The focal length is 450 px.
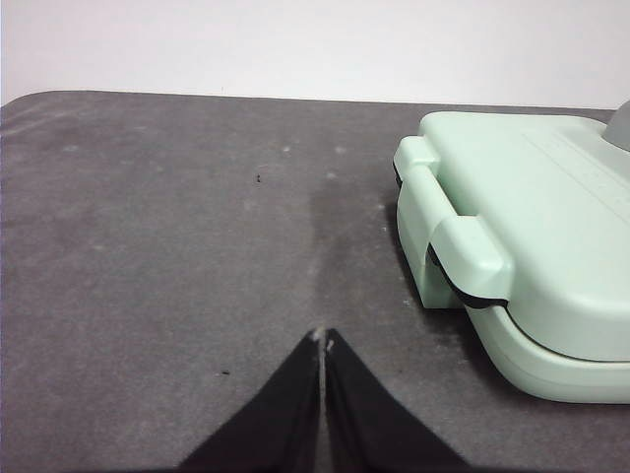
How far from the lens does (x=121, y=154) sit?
48.3cm

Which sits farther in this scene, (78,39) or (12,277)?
(78,39)

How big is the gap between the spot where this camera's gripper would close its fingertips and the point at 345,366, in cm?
2.6

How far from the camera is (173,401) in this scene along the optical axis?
9.24 inches

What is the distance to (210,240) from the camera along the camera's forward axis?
357mm

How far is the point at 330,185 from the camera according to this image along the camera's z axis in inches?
17.71

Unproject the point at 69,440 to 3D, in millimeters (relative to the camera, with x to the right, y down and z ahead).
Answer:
(-120, 97, 213)

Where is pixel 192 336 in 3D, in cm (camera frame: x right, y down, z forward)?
(-7.9, 6.0, 27.2)

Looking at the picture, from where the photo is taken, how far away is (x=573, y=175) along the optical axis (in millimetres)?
289

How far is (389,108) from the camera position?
26.36 inches

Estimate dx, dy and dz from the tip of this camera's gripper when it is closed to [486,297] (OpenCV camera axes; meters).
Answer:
(0.082, 0.001, 0.102)

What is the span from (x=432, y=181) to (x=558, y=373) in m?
0.144

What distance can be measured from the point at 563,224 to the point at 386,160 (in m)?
0.291

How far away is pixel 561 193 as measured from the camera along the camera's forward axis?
266 millimetres

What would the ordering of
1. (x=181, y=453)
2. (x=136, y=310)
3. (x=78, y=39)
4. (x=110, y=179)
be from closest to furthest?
(x=181, y=453) < (x=136, y=310) < (x=110, y=179) < (x=78, y=39)

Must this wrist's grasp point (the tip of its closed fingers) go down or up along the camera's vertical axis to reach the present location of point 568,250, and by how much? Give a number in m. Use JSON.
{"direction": "up", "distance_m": 0.023}

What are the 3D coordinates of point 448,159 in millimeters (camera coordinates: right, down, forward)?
(89, -55, 315)

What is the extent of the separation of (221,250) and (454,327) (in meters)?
0.179

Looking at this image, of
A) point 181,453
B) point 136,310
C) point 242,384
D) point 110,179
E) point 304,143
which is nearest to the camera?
point 181,453

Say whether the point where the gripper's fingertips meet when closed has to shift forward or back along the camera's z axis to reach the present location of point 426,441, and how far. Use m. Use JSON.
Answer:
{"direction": "back", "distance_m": 0.052}

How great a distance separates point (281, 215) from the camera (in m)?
0.396

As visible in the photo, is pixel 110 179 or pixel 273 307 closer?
pixel 273 307

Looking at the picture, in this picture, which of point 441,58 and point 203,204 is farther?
point 441,58

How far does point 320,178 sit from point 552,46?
47.4cm

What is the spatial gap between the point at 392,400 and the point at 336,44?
65.4 centimetres

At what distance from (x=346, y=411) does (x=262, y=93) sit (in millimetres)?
664

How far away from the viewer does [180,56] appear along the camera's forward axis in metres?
0.651
